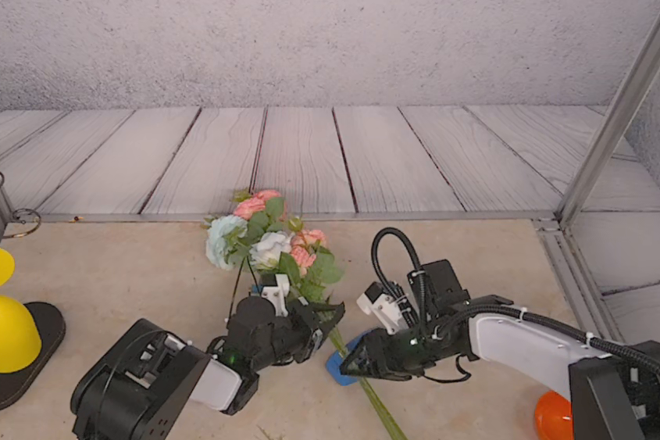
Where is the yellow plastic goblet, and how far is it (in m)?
(8, 342), 0.768 m
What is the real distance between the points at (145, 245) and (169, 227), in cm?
7.2
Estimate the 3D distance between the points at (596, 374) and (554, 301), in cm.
64.4
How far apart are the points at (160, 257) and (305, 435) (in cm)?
46.4
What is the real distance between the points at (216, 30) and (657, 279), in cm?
85.6
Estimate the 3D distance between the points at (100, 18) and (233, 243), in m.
0.436
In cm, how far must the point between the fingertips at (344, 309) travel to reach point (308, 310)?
7.4
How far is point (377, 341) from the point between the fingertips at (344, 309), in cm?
13.8
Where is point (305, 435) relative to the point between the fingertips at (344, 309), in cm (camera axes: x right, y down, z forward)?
-6.6, 19.7, -3.8
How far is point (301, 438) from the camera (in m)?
0.925
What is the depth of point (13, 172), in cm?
118.7
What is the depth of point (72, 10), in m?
0.946
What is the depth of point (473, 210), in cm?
128.0
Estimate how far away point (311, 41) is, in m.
0.988
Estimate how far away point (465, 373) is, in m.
0.791
